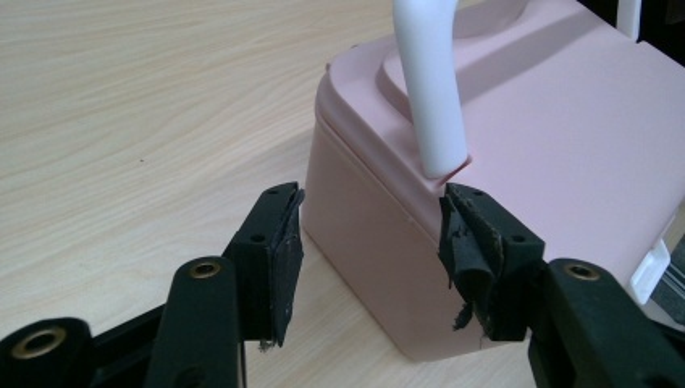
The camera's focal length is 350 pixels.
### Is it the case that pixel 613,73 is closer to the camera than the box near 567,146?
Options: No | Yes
No

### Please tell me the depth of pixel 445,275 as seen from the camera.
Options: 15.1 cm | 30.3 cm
15.1 cm

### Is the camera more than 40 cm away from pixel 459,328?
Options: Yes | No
No

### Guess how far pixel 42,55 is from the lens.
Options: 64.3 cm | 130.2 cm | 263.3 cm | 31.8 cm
31.8 cm

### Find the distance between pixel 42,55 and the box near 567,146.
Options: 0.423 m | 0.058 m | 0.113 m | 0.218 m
0.423 m

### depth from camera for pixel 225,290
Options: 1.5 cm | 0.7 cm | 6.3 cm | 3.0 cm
6.3 cm

